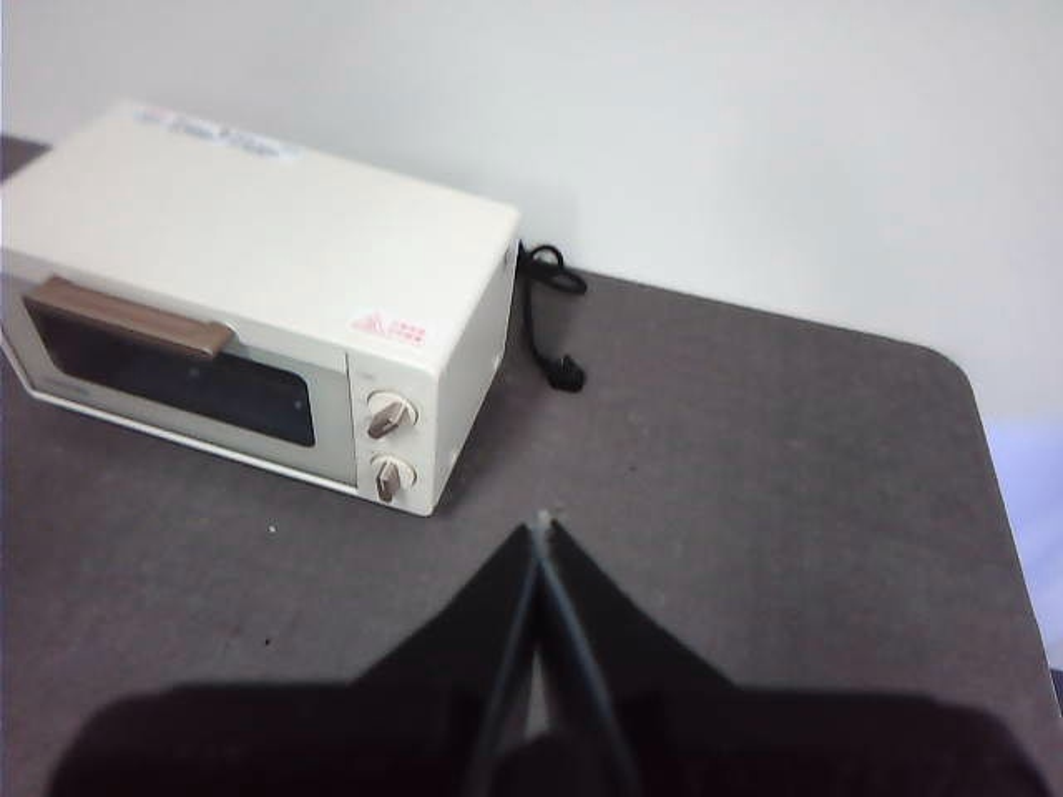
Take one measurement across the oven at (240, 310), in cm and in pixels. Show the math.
Actual size ≈ 26.6 cm
Edge pixels: (201, 448), (288, 143)
Apparent size = √((288 − 201)² + (448 − 143)²) = 317 px
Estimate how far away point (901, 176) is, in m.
0.776
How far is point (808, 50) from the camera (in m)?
0.707
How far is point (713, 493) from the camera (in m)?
0.722
